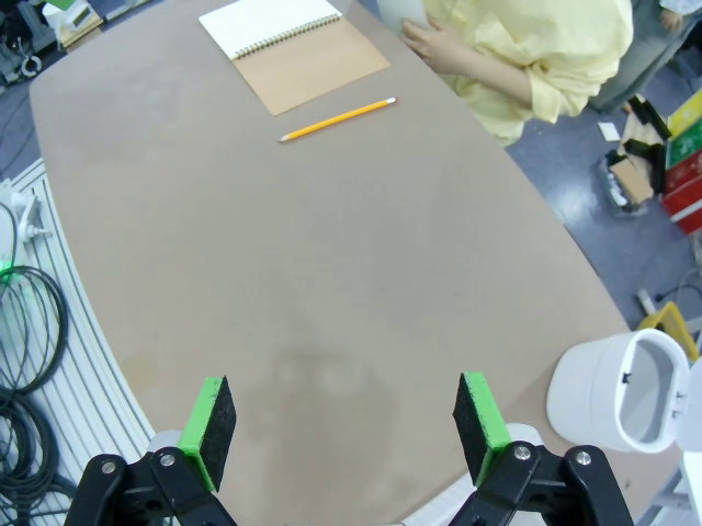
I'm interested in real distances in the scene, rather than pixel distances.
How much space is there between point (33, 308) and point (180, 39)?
0.524m

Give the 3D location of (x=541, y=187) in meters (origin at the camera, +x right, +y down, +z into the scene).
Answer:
(0.843, -0.378, 1.605)

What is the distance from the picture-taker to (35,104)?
48.7 cm

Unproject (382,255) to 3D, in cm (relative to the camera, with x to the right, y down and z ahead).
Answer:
(3.7, -2.1, 47.7)

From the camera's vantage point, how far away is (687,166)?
1.514m

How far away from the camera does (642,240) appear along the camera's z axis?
161.3cm

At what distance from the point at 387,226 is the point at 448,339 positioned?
15.5cm

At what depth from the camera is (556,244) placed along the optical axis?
0.510 m

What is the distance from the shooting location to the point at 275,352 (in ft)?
1.422

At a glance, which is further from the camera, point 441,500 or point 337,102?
point 337,102

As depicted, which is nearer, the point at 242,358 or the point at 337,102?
the point at 242,358

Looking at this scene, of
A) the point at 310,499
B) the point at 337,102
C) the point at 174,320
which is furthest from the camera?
the point at 337,102

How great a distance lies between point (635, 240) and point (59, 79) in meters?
2.216

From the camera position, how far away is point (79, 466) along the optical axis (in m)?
0.481

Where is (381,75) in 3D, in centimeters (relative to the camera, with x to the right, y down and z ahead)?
(4.6, -30.1, 55.4)

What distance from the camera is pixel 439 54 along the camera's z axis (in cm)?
59.0

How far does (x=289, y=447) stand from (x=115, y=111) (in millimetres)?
532

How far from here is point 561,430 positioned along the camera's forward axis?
42.1 cm

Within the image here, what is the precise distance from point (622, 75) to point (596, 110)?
30.2 centimetres

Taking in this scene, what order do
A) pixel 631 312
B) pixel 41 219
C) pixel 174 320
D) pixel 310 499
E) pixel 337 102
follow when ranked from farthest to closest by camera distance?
pixel 631 312, pixel 41 219, pixel 337 102, pixel 174 320, pixel 310 499

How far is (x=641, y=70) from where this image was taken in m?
1.443

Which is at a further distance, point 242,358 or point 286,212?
point 286,212

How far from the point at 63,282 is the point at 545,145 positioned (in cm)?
191.6
